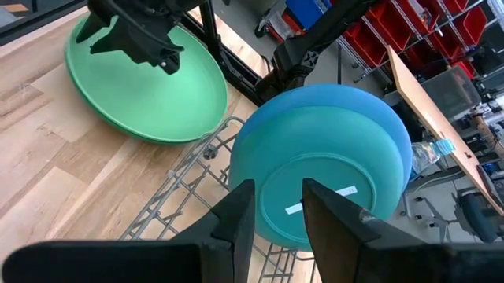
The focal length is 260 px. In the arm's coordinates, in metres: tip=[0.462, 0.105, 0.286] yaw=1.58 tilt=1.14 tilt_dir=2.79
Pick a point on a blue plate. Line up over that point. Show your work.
Blue plate: pixel (382, 118)
Spot straight below the gripper: (110, 278)
Offset right in the image ~ 0.199 m
Offset up in the image ~ 0.163 m
Image right, in the arm's axes = (cos(yaw), sin(yaw)) = (cos(1.58), sin(1.58)) = (-0.009, 1.000)
Image up, in the arm's axes = (-sin(yaw), cos(yaw)) = (-1.000, -0.009)
Move = offset right * image right + offset up * image up = 0.199 * (-0.009, 1.000) + 0.163 * (-1.000, -0.009) = (-0.165, 0.198) m
Goal = tip + move = (0.462, 0.105) + (-0.165, 0.198) = (0.297, 0.303) m
Length of the move = sqrt((-0.165)**2 + 0.198**2) = 0.258 m
Lined up before moving (within 0.02 m)? 0.258 >= 0.02, so no
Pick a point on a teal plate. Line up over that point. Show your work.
Teal plate: pixel (332, 167)
Spot straight below the gripper: (110, 278)
Offset right in the image ~ 0.165 m
Offset up in the image ~ 0.109 m
Image right, in the arm's axes = (cos(yaw), sin(yaw)) = (cos(1.58), sin(1.58)) = (-0.009, 1.000)
Image up, in the arm's axes = (-sin(yaw), cos(yaw)) = (-1.000, -0.009)
Move = offset right * image right + offset up * image up = 0.165 * (-0.009, 1.000) + 0.109 * (-1.000, -0.009) = (-0.110, 0.164) m
Goal = tip + move = (0.462, 0.105) + (-0.110, 0.164) = (0.352, 0.269) m
Length of the move = sqrt((-0.110)**2 + 0.164**2) = 0.197 m
Lined up before moving (within 0.02 m)? 0.197 >= 0.02, so no
